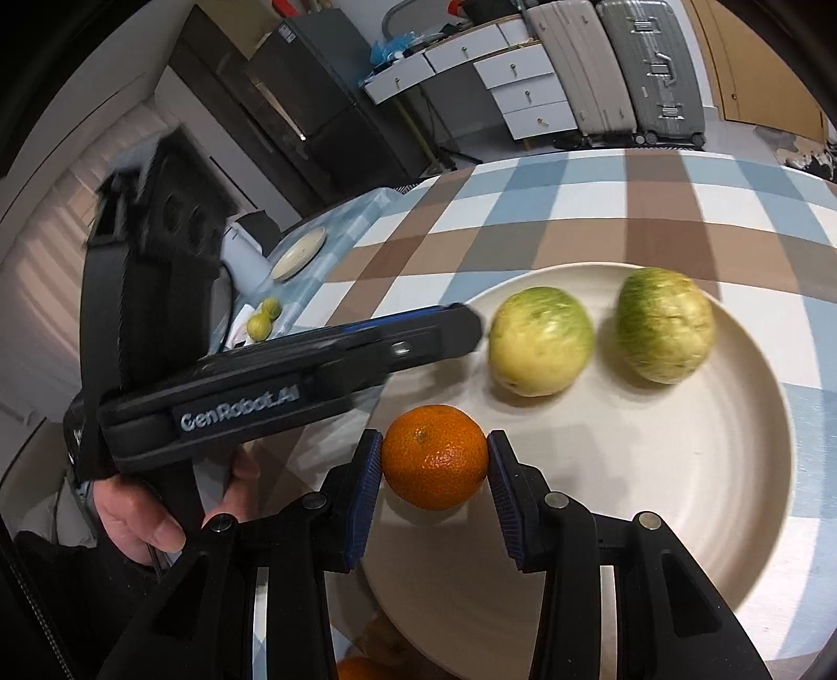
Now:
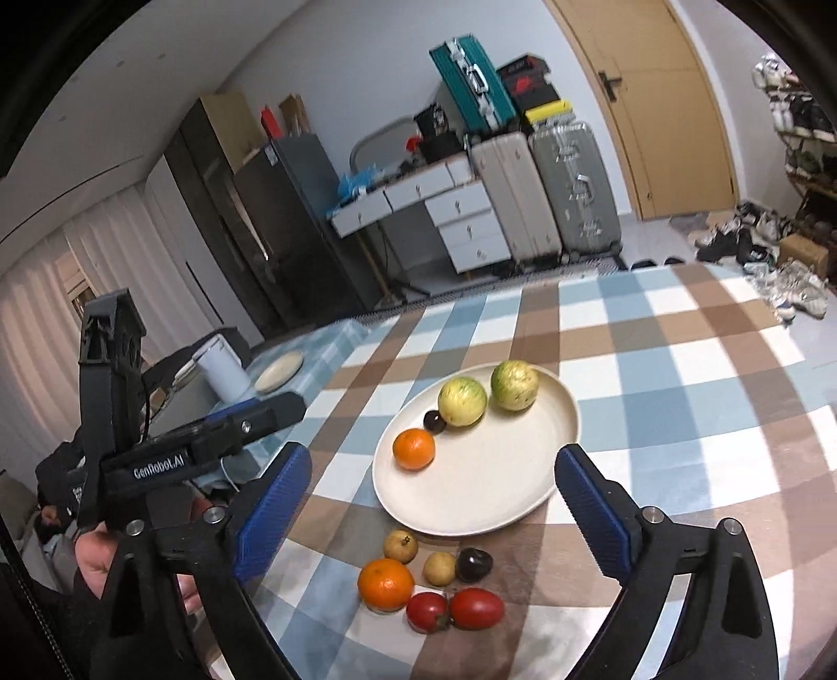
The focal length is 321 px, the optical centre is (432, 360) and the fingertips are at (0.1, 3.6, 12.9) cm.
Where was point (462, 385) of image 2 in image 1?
[537, 309]
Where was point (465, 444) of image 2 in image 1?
[539, 435]
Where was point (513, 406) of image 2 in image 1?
[658, 374]
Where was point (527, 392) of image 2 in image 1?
[700, 354]
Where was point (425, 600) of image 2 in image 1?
out of view
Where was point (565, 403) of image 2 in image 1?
[751, 380]
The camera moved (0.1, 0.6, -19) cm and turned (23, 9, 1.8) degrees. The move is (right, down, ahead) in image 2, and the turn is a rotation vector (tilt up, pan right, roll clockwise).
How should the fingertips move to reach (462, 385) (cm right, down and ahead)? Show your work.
Match in image 1: (537, 309)
Lens distortion: small
Corrected for the turn = (537, 309) rotated by (-23, -9, -1.8) degrees = (485, 437)
Shift in y = 437 − 385 = 52 px
Pixels from centre = 437 − 360 = 77 px
Depth = (focal length × move down − pixels from centre × move ahead) / shift = (321 × 0.6 − 77 × (-19)) / 52 = (192.6 − (-1463)) / 52 = 1655.6 / 52 = 31.8 cm
Right of the camera = (x − centre x) × depth / focal length = (462 − 432) × 31.8 / 321 = 3.0 cm
Down from the camera = (y − centre y) × depth / focal length = (385 − 360) × 31.8 / 321 = 2.5 cm
Offset = (right, down, depth) − fingertips = (3.0, 2.5, 31.8) − (0.1, 3.6, 12.9) = (2.9, -1.1, 18.9) cm
Between the fingers? no
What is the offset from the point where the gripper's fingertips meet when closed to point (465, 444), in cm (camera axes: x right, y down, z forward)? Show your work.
Match in image 1: (539, 435)
Lens distortion: small
Corrected for the turn = (539, 435) rotated by (-23, -9, -1.8) degrees = (505, 584)
Shift in y = 584 − 444 = 140 px
Pixels from centre = 584 − 360 = 224 px
Depth = (focal length × move down − pixels from centre × move ahead) / shift = (321 × 0.6 − 224 × (-19)) / 140 = (192.6 − (-4256)) / 140 = 4448.6 / 140 = 31.8 cm
Right of the camera ≈ 3.3 cm
Down from the camera ≈ 8.5 cm
Offset = (right, down, depth) − fingertips = (3.3, 8.5, 31.8) − (0.1, 3.6, 12.9) = (3.2, 4.9, 18.9) cm
Between the fingers? no
